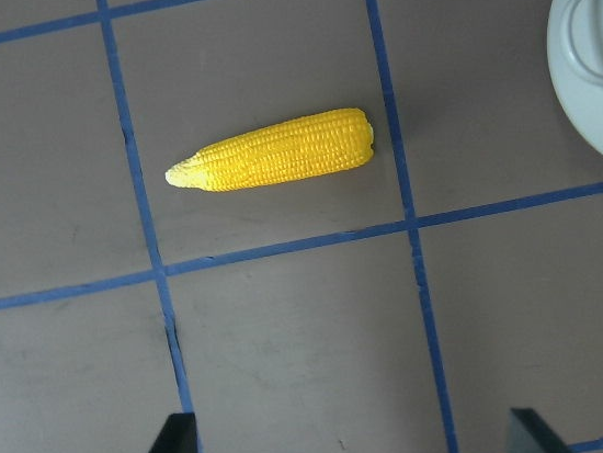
the spot at pixel [207, 162] distance from lens (cm) = 43.3
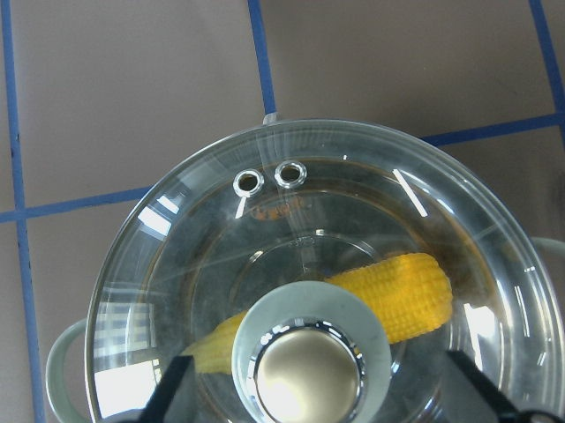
the yellow corn near [403, 296] distance from lens (cm) = 24.2
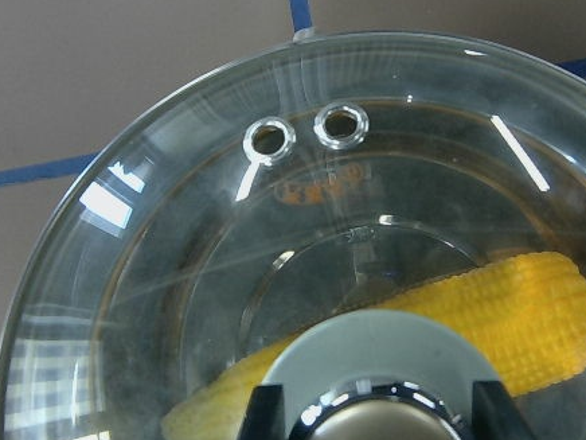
the spot at pixel [286, 93] distance from lens (cm) = 21.8
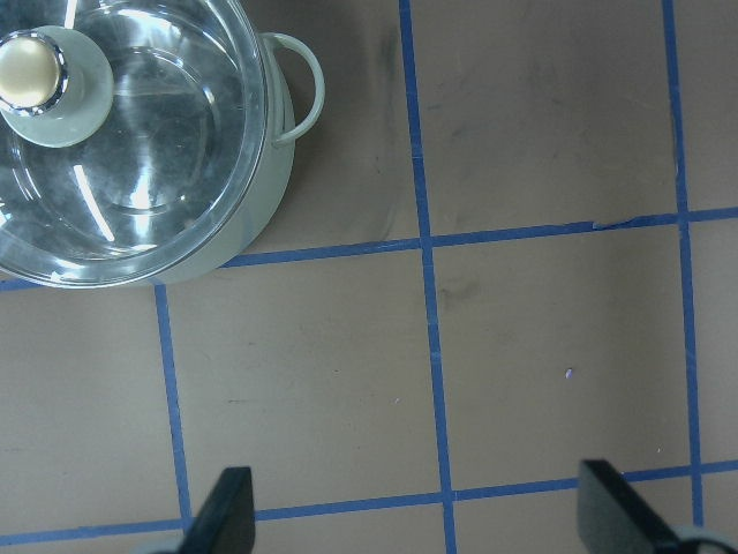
the spot at pixel [28, 270] distance from lens (cm) = 34.8
